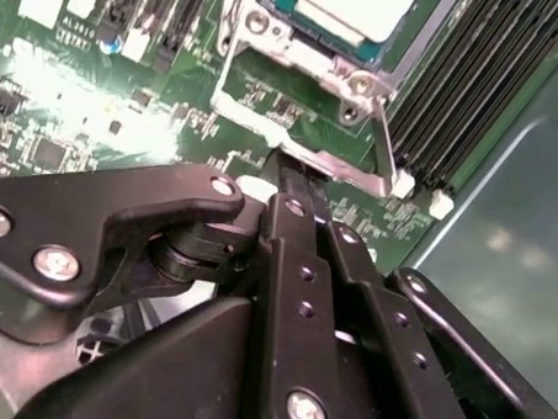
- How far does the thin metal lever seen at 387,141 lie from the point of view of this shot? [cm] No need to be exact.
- About 20 centimeters
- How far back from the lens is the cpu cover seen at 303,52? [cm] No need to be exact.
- About 18 centimeters
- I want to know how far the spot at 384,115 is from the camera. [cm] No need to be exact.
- About 20 centimeters
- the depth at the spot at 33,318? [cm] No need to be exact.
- About 6 centimeters
